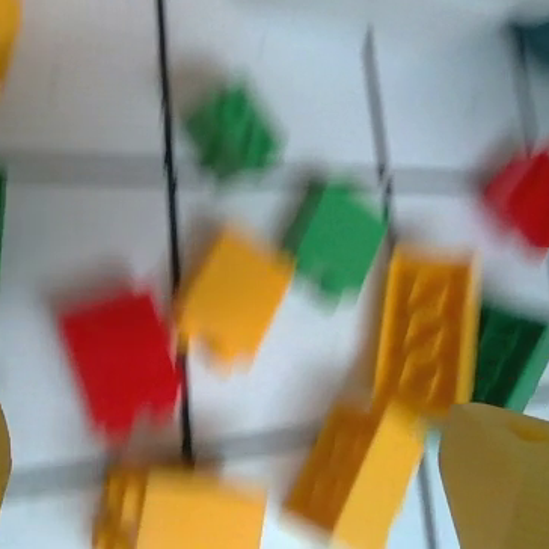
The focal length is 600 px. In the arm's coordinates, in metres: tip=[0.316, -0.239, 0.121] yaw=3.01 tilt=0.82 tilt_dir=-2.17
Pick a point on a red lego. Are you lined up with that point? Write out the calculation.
Red lego: pixel (121, 361)
Spot straight below the gripper: (82, 399)
Gap right in the picture ~ 0.012 m
Gap up in the picture ~ 0.012 m
Picture right, in the arm's axes = (cos(yaw), sin(yaw)) = (cos(3.01), sin(3.01)) = (-0.991, 0.131)
Picture up, in the arm's axes = (-sin(yaw), cos(yaw)) = (-0.131, -0.991)
Move = gap right * picture right + gap up * picture up = 0.012 * (-0.991, 0.131) + 0.012 * (-0.131, -0.991) = (-0.013, -0.010) m
New position = tip + move = (0.316, -0.239) + (-0.013, -0.010) = (0.303, -0.249) m
Distance to move = sqrt((-0.013)**2 + (-0.010)**2) = 0.016 m
Lined up (within 0.02 m)? 0.016 < 0.02, so yes
